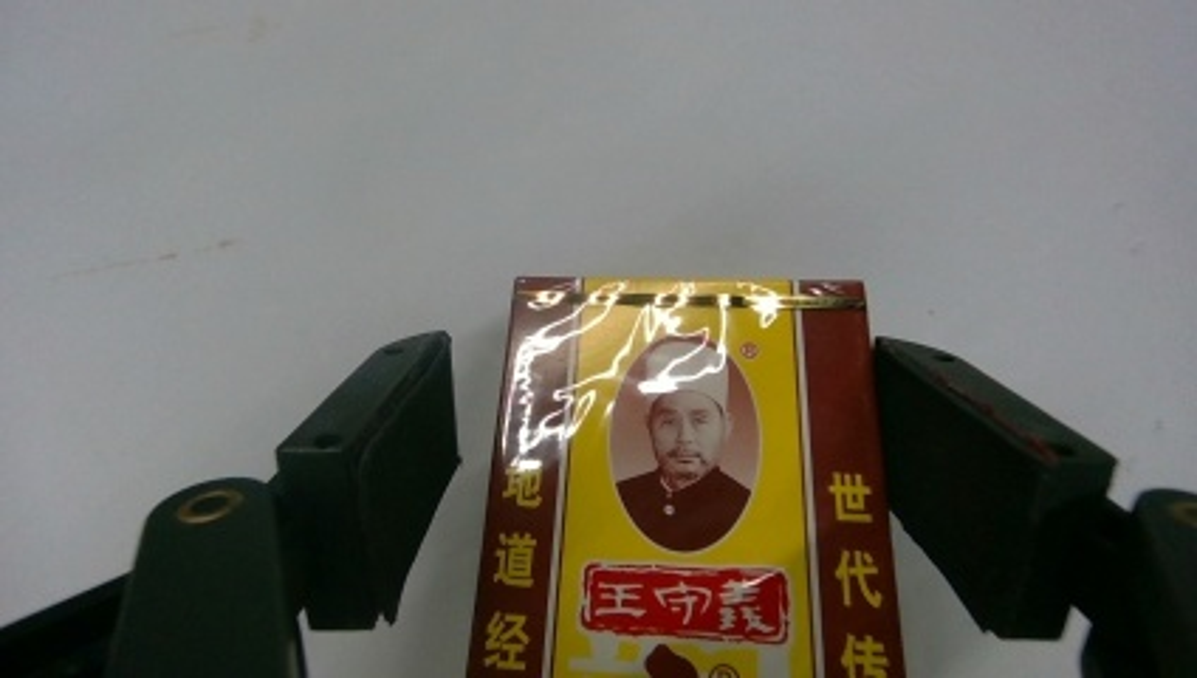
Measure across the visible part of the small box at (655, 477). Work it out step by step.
True size ≈ 5.7 cm
Edges: (492, 477), (882, 477)
Size in pixels = 882 − 492 = 390 px
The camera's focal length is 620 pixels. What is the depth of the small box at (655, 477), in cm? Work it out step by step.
Depth = focal length × true size / size in pixels = 620 × 5.7 / 390 = 9.1 cm
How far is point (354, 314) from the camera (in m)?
0.133
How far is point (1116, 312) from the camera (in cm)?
11.9
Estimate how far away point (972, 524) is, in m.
0.071
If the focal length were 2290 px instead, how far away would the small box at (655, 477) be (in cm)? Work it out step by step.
Depth = focal length × true size / size in pixels = 2290 × 5.7 / 390 = 33.5 cm
